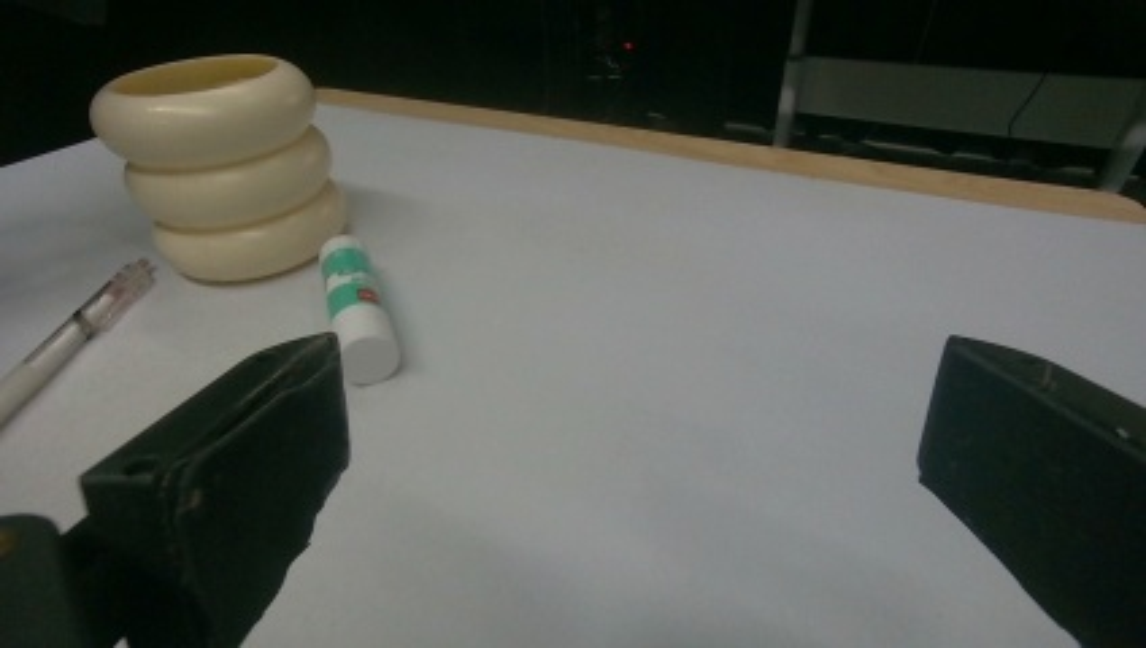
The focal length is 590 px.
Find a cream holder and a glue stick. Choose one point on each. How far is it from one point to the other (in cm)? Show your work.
Cream holder: pixel (201, 117), depth ≈ 26.5 cm
Glue stick: pixel (360, 319), depth ≈ 24.8 cm
Difference across the image ≈ 12.2 cm
Depth difference = 26.5 - 24.8 = 1.7 cm
Straight-line distance = sqrt(difference across the image^2 + depth difference^2) = sqrt(12.2^2 + 1.7^2) = 12.3 cm
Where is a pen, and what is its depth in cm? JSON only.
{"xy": [93, 317], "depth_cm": 28.7}
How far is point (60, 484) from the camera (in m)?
0.214
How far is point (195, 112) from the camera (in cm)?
26.5
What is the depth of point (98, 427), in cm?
23.7
